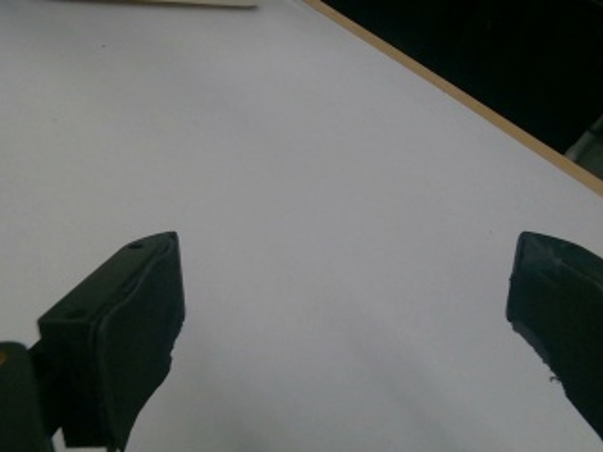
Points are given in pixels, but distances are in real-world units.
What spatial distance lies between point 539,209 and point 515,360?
15.8 centimetres

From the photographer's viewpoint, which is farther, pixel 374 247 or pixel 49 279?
pixel 374 247

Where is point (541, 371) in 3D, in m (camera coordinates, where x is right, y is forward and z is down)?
(0.116, 0.193, 0.071)

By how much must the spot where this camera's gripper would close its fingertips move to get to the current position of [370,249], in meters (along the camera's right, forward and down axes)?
(0.026, 0.109, 0.006)

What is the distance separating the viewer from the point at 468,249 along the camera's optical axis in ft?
0.808

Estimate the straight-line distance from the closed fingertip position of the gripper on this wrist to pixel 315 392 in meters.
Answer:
0.072

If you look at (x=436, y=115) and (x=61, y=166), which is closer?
(x=61, y=166)

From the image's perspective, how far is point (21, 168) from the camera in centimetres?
19.3

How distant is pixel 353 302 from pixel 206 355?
2.83 inches

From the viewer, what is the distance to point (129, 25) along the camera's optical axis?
1.088 ft

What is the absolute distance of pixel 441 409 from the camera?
165mm

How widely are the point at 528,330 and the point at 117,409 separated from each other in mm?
81

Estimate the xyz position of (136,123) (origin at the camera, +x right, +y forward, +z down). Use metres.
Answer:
(-0.097, 0.243, -0.060)

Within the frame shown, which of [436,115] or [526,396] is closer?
[526,396]

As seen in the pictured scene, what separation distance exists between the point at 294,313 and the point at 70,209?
110 mm

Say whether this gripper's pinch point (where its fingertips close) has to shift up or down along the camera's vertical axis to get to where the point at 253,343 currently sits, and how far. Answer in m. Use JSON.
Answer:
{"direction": "down", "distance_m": 0.040}

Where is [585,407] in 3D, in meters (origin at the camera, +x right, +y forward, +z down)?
(0.051, 0.072, 0.033)

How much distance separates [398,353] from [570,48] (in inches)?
62.72

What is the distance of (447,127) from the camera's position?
1.202ft

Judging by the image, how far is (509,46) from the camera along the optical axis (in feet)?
4.709

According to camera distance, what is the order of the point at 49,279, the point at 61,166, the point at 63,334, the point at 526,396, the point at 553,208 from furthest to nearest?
1. the point at 553,208
2. the point at 61,166
3. the point at 526,396
4. the point at 49,279
5. the point at 63,334

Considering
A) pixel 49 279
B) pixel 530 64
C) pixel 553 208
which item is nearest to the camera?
pixel 49 279

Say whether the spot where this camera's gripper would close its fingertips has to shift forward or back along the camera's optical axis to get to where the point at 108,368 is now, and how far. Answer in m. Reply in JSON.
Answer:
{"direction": "back", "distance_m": 0.049}

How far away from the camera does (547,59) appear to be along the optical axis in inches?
55.16

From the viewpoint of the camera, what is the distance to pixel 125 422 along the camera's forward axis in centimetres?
6.8

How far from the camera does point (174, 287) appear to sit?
0.090m

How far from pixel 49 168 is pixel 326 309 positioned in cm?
14.8
